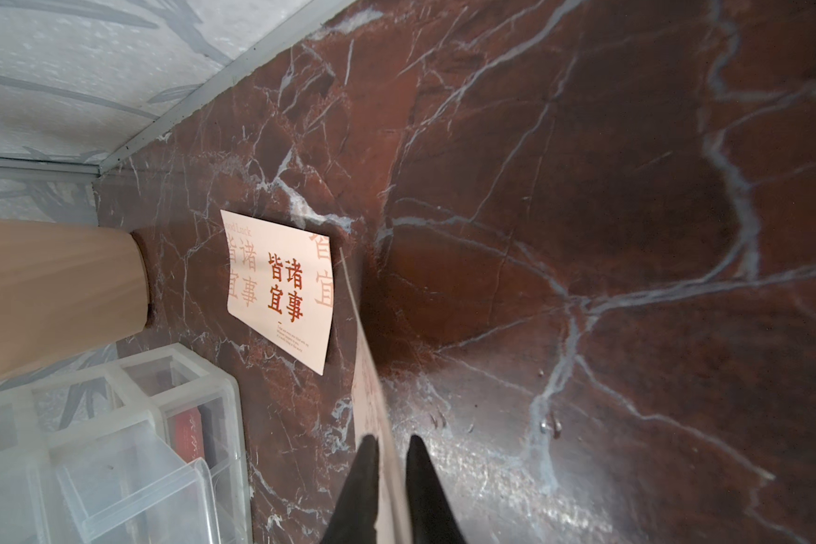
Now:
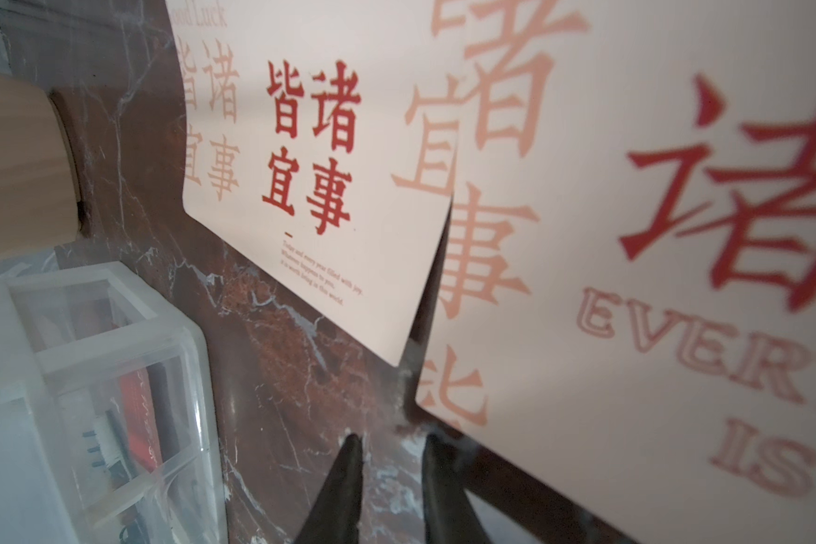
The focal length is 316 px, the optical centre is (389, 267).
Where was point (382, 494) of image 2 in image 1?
[328, 445]
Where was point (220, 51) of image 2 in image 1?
[248, 243]
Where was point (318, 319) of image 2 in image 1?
[295, 361]
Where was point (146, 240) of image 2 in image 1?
[200, 328]
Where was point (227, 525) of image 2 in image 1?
[251, 518]
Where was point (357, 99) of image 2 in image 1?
[301, 271]
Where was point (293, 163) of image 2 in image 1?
[280, 292]
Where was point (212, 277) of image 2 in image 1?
[242, 346]
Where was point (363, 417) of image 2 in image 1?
[316, 406]
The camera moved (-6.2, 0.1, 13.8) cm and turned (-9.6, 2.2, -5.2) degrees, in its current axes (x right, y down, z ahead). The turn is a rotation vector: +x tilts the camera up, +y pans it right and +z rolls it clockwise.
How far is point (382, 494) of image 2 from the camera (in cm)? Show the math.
Match in image 1: (328, 445)
Lens distortion: small, but non-square pixels can throw off triangulation
Depth ≈ 11.5 cm
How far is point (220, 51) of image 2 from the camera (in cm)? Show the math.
Match in image 1: (248, 243)
Lens distortion: small, but non-square pixels can throw off triangulation
Depth ≈ 11.9 cm
